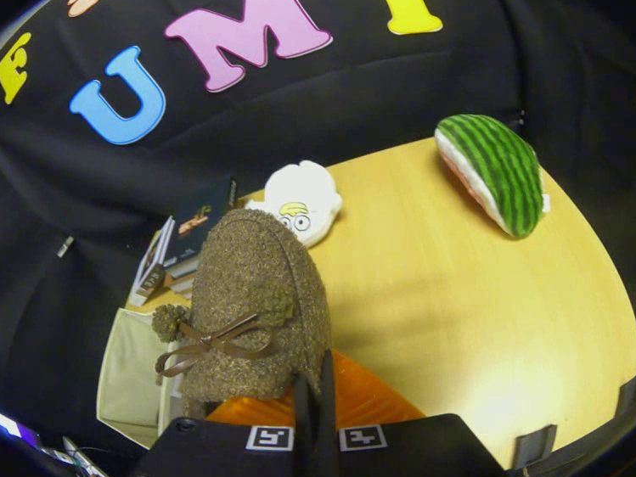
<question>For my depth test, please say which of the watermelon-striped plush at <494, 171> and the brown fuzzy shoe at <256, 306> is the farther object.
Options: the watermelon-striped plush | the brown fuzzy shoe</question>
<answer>the watermelon-striped plush</answer>
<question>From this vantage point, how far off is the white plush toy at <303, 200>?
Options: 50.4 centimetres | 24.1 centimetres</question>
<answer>50.4 centimetres</answer>
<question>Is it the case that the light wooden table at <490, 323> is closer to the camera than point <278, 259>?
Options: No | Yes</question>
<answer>No</answer>
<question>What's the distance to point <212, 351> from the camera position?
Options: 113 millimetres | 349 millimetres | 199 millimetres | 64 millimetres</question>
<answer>113 millimetres</answer>
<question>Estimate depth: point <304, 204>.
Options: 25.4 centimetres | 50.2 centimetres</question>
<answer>50.2 centimetres</answer>
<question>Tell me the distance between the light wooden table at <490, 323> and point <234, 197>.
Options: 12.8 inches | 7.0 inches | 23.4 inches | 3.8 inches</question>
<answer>23.4 inches</answer>
